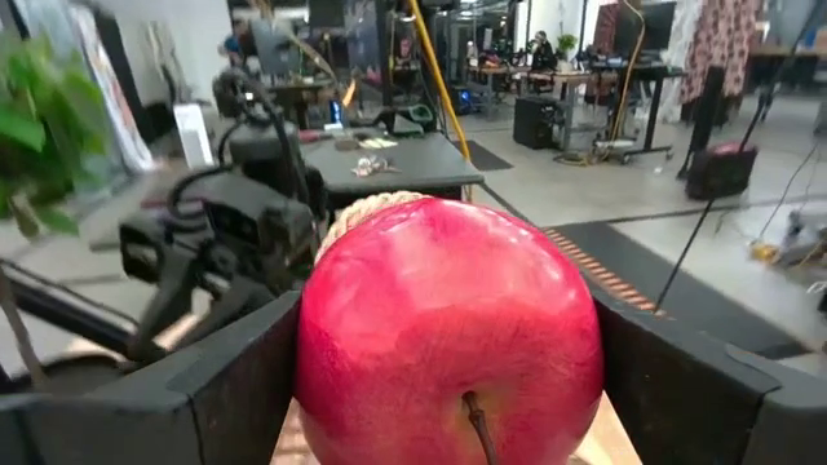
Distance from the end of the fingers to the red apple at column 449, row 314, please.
About 1.2in.
